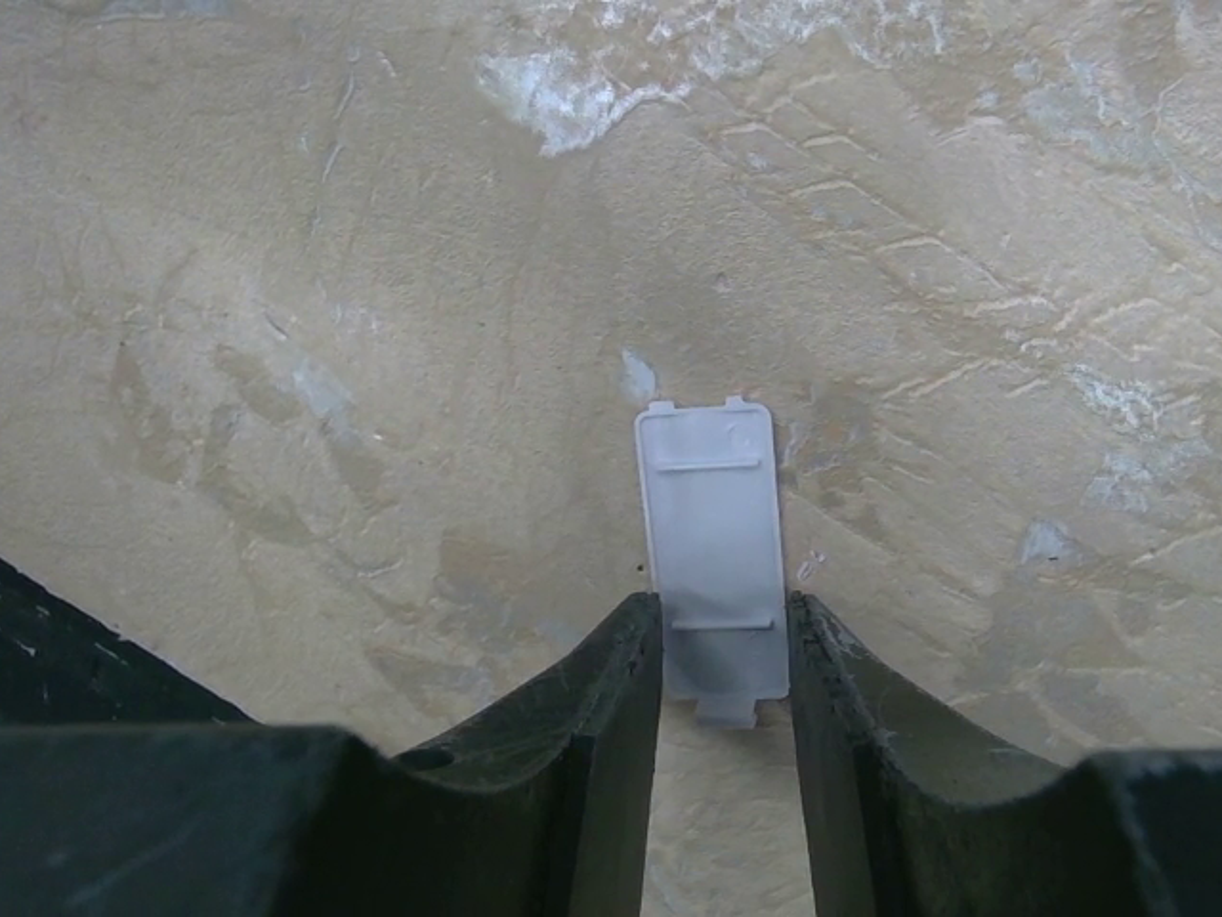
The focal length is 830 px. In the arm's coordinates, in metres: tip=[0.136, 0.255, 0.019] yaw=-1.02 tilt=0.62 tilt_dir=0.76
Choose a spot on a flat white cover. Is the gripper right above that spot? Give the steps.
Flat white cover: at (713, 507)
Going straight down, the gripper lands at: (728, 608)
Error right in the picture ≈ -0.002 m
Error up in the picture ≈ 0.019 m
Picture right, in the arm's axes = (cos(yaw), sin(yaw)) = (cos(-1.02), sin(-1.02)) = (0.523, -0.852)
Picture up, in the arm's axes = (-sin(yaw), cos(yaw)) = (0.852, 0.523)
Move = error right · picture right + error up · picture up = -0.002 · (0.523, -0.852) + 0.019 · (0.852, 0.523) = (0.015, 0.012) m
Goal = tip + move = (0.136, 0.255) + (0.015, 0.012) = (0.151, 0.267) m
Length of the move = √(0.015² + 0.012²) = 0.019 m
Lined up (within 0.02 m)? 0.019 < 0.02, so yes
